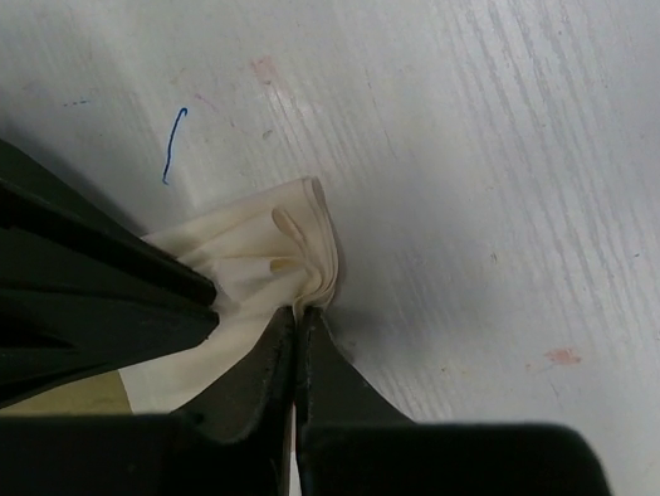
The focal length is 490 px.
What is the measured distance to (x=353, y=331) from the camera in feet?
0.499

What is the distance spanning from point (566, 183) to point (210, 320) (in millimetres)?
106

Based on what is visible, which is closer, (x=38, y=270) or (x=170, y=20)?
(x=38, y=270)

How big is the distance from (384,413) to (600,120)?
0.097 m

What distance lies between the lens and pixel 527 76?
125mm

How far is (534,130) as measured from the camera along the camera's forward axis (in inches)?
5.03

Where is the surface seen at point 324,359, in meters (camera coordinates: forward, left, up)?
(0.103, 0.001, -0.023)

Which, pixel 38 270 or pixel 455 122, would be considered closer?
pixel 38 270

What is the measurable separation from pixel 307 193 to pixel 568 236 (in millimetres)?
74

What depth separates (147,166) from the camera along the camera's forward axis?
150 mm

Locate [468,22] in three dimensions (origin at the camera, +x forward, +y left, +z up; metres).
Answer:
(0.124, -0.036, 0.058)

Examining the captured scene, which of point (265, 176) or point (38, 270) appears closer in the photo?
point (38, 270)

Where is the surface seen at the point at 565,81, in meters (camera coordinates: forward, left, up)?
(0.123, -0.060, 0.043)

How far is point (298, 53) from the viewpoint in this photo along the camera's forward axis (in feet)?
0.437

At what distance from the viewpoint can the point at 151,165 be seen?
0.490 ft

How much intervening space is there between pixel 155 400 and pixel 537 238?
0.136 m

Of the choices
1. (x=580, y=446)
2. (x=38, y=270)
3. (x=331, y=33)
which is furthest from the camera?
(x=331, y=33)

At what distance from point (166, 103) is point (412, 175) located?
0.247 ft

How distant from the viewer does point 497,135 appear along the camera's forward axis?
130mm

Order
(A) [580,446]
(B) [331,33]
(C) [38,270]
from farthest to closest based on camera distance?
(B) [331,33] → (C) [38,270] → (A) [580,446]

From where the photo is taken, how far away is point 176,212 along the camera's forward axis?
15.2 cm

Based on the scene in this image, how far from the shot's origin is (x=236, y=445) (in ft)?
0.143

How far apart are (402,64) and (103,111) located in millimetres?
91
